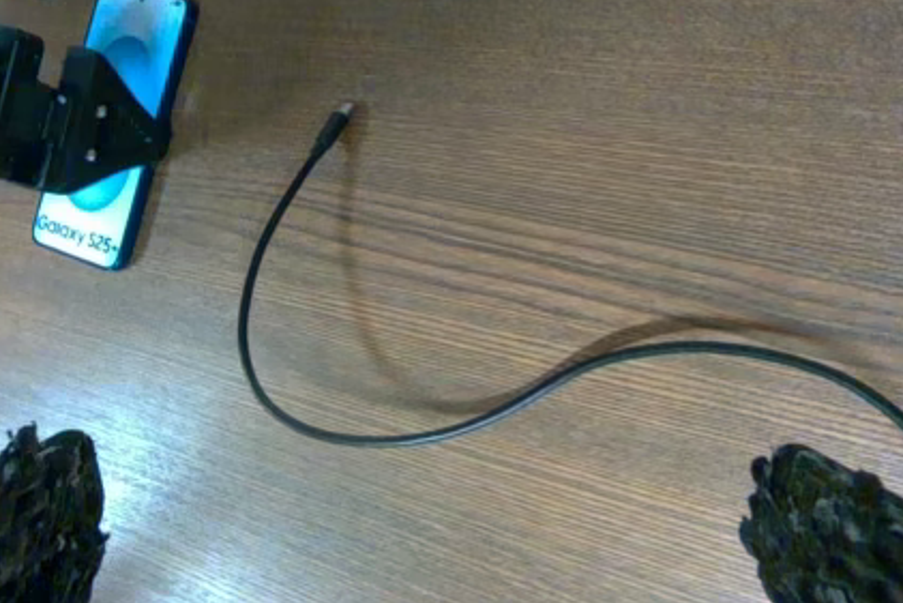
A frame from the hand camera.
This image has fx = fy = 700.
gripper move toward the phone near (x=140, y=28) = 6.9 inches left, 0.2 inches up, 13.3 inches forward
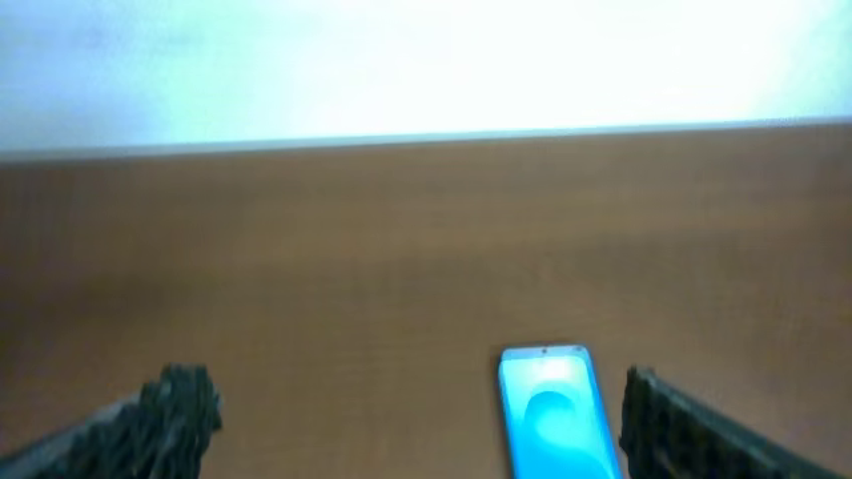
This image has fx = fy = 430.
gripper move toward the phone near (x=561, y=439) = 3.8 inches right, 7.5 inches down, 5.6 inches forward
